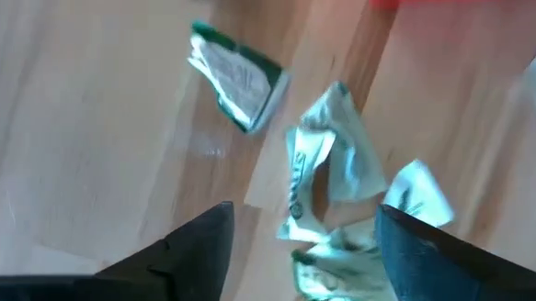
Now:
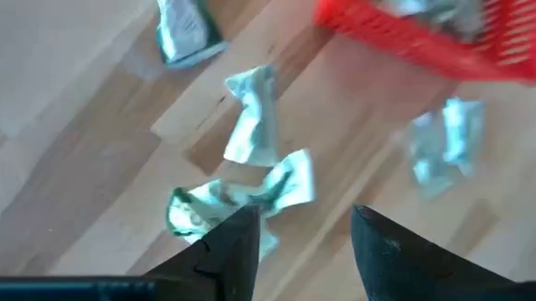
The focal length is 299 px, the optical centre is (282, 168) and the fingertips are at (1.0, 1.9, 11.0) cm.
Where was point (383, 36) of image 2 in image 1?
out of view
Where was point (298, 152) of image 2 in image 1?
[410, 165]
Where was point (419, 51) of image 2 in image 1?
out of view
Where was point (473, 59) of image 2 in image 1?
out of view
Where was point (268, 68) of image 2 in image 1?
[340, 83]
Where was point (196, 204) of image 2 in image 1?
[320, 263]
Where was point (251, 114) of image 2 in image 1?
[342, 144]
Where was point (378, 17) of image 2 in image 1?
out of view
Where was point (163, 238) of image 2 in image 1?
out of view
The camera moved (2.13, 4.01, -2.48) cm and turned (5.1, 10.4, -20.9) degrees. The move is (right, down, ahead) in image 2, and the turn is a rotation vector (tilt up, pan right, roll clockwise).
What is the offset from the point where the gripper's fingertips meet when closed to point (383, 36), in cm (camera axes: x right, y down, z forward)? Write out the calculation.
Match in image 1: out of view, so can't triangulate
Estimated depth ~ 18.0 cm
Right of the camera = (x - centre x) * depth / focal length = (383 - 282) * 18.0 / 299 = 6.1 cm
Down from the camera = (y - centre y) * depth / focal length = (36 - 168) * 18.0 / 299 = -7.9 cm
From the fingertips = (right, down, depth) - fingertips = (6.1, -7.9, 18.0) - (1.0, 1.9, 11.0) = (5.1, -9.8, 7.0) cm
Between the fingers? no
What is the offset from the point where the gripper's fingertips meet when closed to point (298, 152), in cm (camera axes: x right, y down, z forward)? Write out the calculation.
Match in image 1: (410, 165)
Lens distortion: small
Corrected for the turn = (410, 165) rotated by (-5.1, -10.4, 20.9) degrees = (340, 225)
Disparity in y = 225 - 152 = 73 px
Pixels from centre = 225 - 168 = 57 px
Depth = (focal length * move down - pixels from centre * move ahead) / disparity = (299 * 4.01 - 57 * (-2.48)) / 73 = (1198.99 - (-141.36)) / 73 = 1340.35 / 73 = 18.4 cm
Right of the camera = (x - centre x) * depth / focal length = (298 - 282) * 18.4 / 299 = 1.0 cm
Down from the camera = (y - centre y) * depth / focal length = (152 - 168) * 18.4 / 299 = -1.0 cm
From the fingertips = (right, down, depth) - fingertips = (1.0, -1.0, 18.4) - (1.0, 1.9, 11.0) = (0.0, -2.9, 7.4) cm
Between the fingers? no
